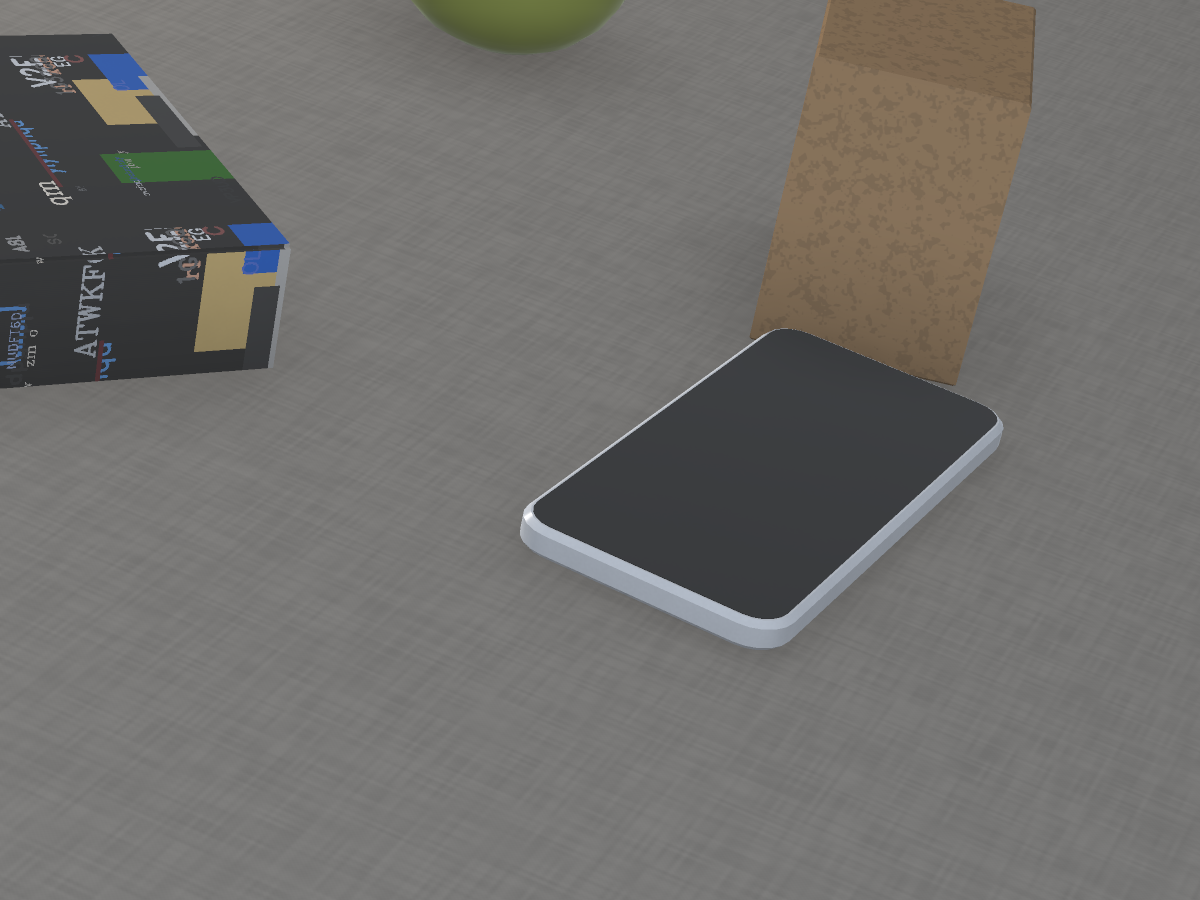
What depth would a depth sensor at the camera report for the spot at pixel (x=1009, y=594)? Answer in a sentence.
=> The distance from the camera to the spot at pixel (x=1009, y=594) is 72.9 centimeters.
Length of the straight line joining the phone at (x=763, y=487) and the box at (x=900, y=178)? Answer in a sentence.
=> The straight-line distance between the phone at (x=763, y=487) and the box at (x=900, y=178) is 10.8 centimeters.
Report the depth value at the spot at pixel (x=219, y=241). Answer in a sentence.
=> The z-distance from the camera to the spot at pixel (x=219, y=241) is 73.7 centimeters.
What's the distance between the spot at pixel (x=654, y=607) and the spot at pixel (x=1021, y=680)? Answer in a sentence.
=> Measured point to point, the spot at pixel (x=654, y=607) and the spot at pixel (x=1021, y=680) are 8.6 centimeters apart.
